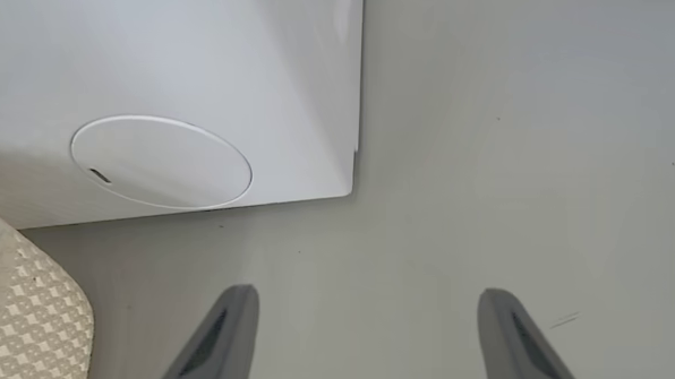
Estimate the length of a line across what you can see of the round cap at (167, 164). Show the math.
Actual size ≈ 10.6 cm
Opposite edges: (71, 141), (251, 184)
Apparent size = √((251 - 71)² + (184 - 141)²) = 185 px
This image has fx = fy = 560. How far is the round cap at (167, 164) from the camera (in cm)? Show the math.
Distance = focal length · actual size / apparent size = 560 · 10.6 / 185 = 32.1 cm
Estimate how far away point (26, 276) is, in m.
0.33
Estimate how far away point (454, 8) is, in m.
0.46
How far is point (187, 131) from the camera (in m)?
0.30
